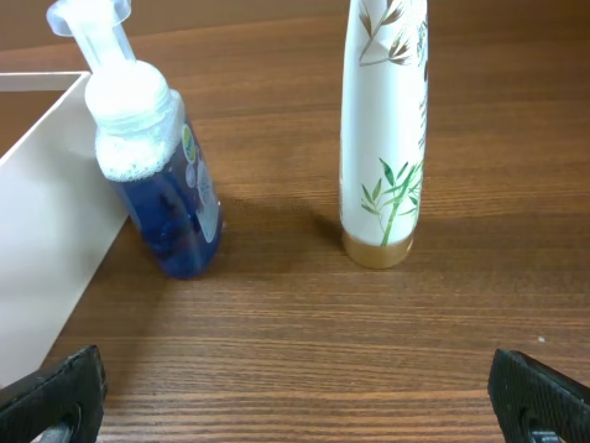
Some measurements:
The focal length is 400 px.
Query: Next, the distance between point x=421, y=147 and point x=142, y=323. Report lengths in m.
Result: ~0.20 meters
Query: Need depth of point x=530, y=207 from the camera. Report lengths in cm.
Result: 28 centimeters, roughly.
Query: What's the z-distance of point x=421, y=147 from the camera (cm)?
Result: It's 20 centimeters away.
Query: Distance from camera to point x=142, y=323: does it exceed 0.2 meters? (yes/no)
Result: Yes
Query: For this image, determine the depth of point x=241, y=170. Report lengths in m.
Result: Its depth is about 0.35 meters.
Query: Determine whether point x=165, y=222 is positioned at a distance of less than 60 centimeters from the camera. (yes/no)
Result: Yes
